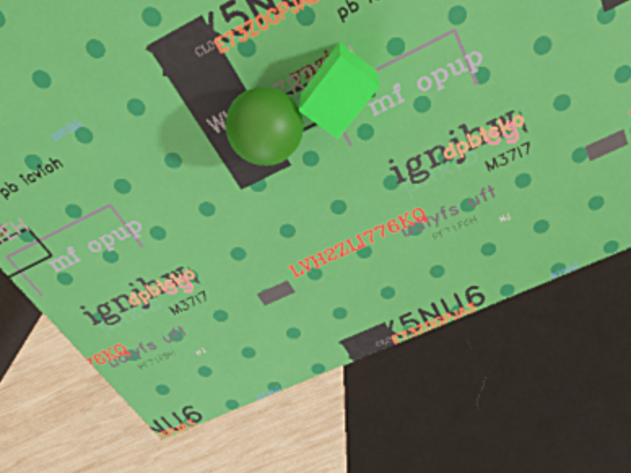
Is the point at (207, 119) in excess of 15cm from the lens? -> Yes
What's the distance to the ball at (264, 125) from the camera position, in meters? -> 0.331m
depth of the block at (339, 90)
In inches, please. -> 13.1in
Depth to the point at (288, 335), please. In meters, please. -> 0.441m
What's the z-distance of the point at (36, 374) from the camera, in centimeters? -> 169.0cm
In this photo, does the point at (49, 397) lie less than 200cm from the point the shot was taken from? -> Yes
